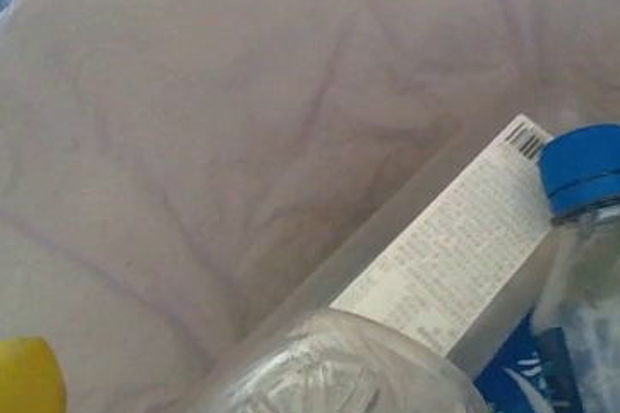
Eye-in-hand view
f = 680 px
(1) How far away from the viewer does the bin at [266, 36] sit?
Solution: Approximately 0.215 m.
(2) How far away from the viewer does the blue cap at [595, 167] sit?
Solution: Approximately 0.181 m.
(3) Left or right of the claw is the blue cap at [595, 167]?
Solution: The answer is right.
